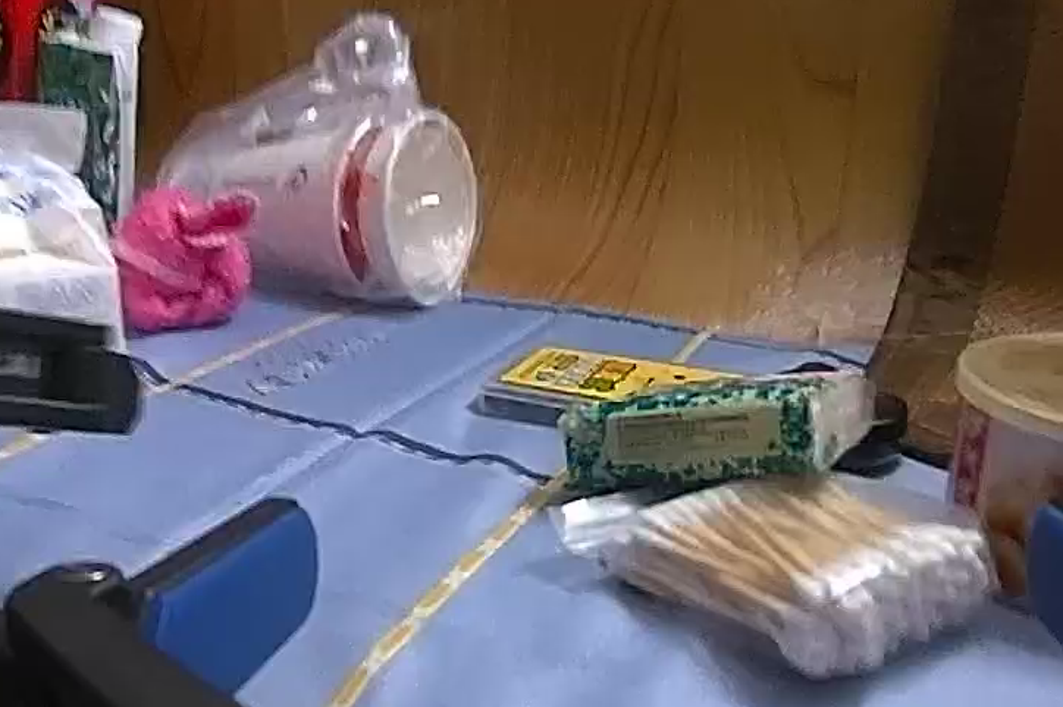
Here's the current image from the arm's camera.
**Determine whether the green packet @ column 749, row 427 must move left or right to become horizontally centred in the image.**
left

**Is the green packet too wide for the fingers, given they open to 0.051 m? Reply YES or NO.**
NO

